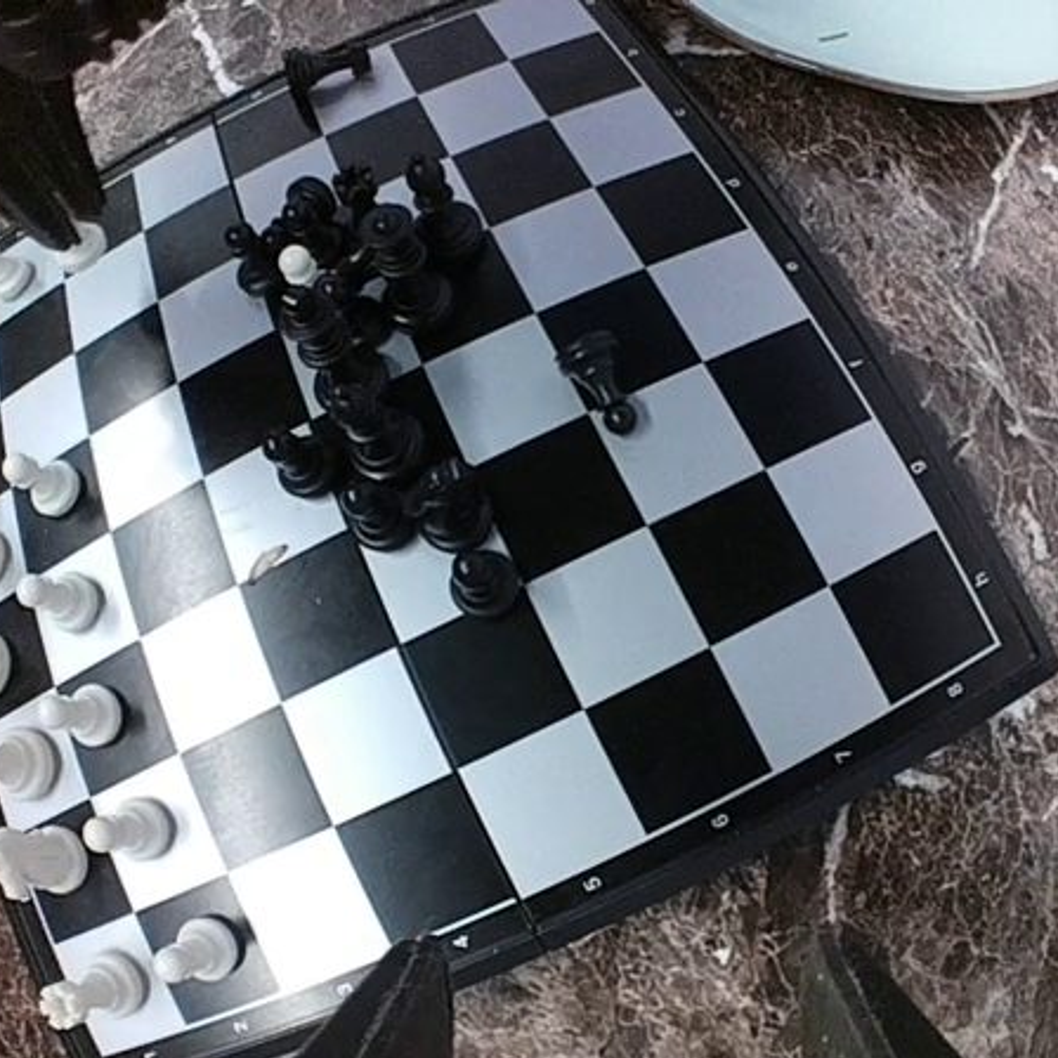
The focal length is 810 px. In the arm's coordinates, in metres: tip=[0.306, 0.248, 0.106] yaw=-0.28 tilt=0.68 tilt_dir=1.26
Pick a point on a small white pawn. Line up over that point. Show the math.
Small white pawn: at (90, 714)
Spot straight below the gripper: (617, 885)
Offset right in the image: about -0.129 m
Offset up in the image: about 0.034 m
Image right, in the arm's axes = (cos(yaw), sin(yaw)) = (cos(-0.28), sin(-0.28)) = (0.961, -0.276)
Image up, in the arm's axes = (-sin(yaw), cos(yaw)) = (0.276, 0.961)
Move = offset right * image right + offset up * image up = -0.129 * (0.961, -0.276) + 0.034 * (0.276, 0.961) = (-0.115, 0.068) m
Target = tip + move = (0.306, 0.248) + (-0.115, 0.068) = (0.191, 0.316) m
Distance to move = sqrt((-0.115)^2 + 0.068^2) = 0.134 m
Lined up already (within 0.02 m)? 0.134 >= 0.02, so no
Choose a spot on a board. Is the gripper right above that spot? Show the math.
Board: at (773, 603)
Spot straight below the gripper: (617, 885)
Offset right in the image: about 0.036 m
Offset up in the image: about 0.063 m
Image right, in the arm's axes = (cos(yaw), sin(yaw)) = (cos(-0.28), sin(-0.28)) = (0.961, -0.276)
Image up, in the arm's axes = (-sin(yaw), cos(yaw)) = (0.276, 0.961)
Move = offset right * image right + offset up * image up = 0.036 * (0.961, -0.276) + 0.063 * (0.276, 0.961) = (0.052, 0.051) m
Target = tip + move = (0.306, 0.248) + (0.052, 0.051) = (0.358, 0.299) m
Distance to move = sqrt(0.052^2 + 0.051^2) = 0.073 m
Lined up (within 0.02 m)? 0.073 >= 0.02, so no
